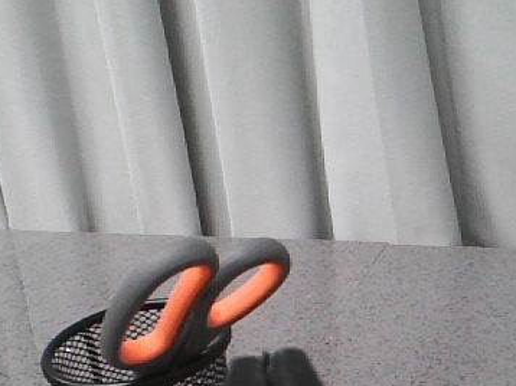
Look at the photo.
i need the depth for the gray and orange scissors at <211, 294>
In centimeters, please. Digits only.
27.4
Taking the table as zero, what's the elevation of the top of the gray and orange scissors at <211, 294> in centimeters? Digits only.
16.2
